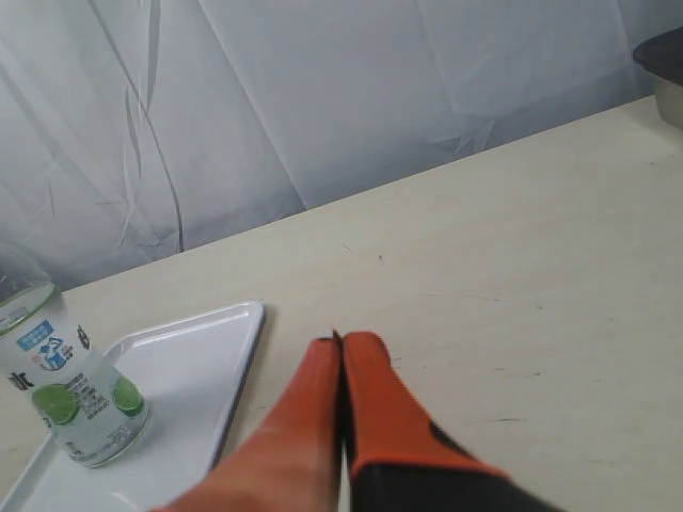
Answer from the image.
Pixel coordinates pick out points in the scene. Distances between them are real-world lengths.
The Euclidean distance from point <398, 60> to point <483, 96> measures 12.0 cm.
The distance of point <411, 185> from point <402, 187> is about 1.1 cm.
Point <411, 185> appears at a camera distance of 65.9 cm.
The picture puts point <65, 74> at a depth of 69.8 cm.
